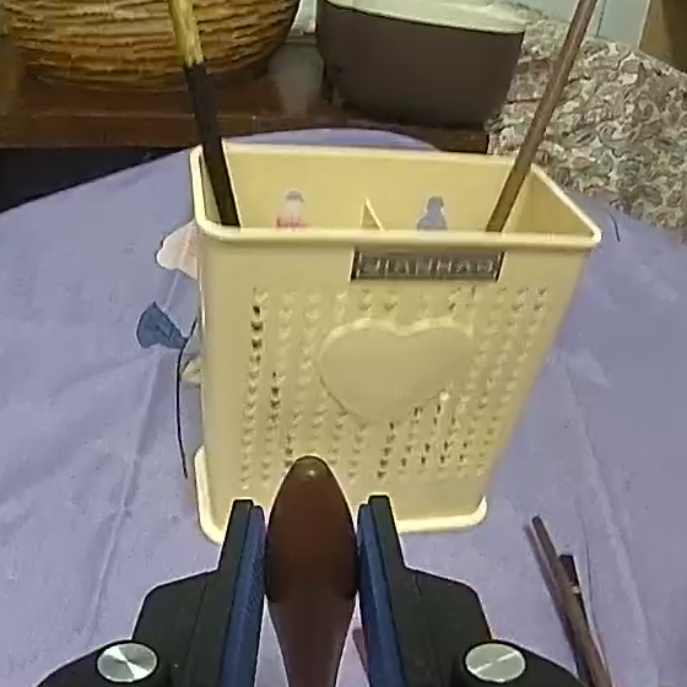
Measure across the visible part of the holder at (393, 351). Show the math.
Physical size ≈ 15.8 cm
Opposite edges: (394, 149), (400, 517)
Apparent size = sqrt((400 - 394)^2 + (517 - 149)^2) = 368 px
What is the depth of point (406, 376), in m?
0.27
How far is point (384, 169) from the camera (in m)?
0.30
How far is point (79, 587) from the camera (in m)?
0.29
